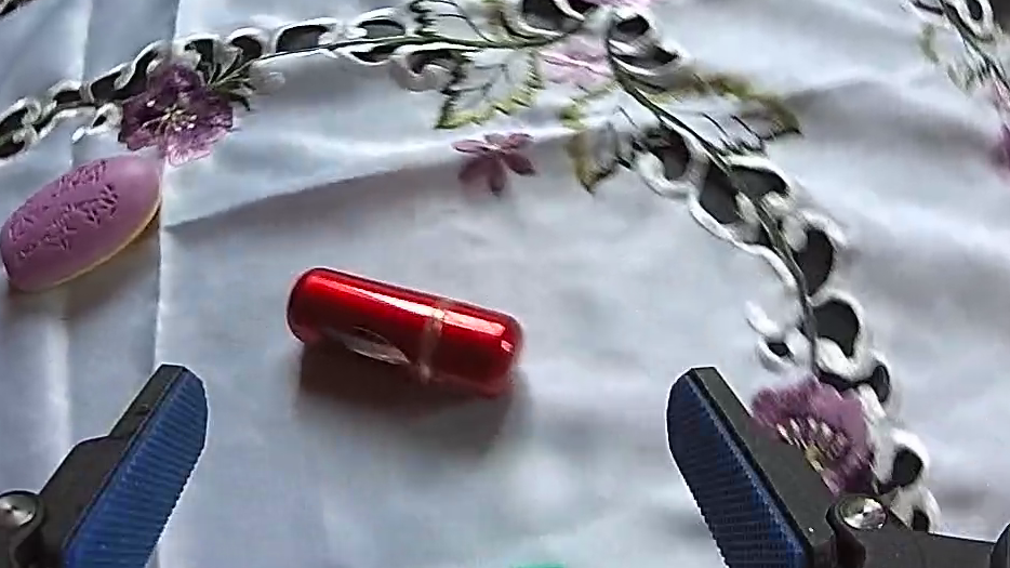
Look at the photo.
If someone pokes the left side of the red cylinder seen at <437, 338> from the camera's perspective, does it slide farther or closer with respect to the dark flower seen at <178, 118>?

Farther

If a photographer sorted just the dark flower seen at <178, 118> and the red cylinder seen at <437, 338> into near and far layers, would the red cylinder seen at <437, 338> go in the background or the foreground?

The foreground

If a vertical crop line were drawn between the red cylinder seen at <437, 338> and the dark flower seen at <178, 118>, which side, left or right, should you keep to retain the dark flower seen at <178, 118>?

Left

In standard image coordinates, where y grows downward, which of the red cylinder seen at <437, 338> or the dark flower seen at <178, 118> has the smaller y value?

The dark flower

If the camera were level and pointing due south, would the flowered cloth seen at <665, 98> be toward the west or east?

West

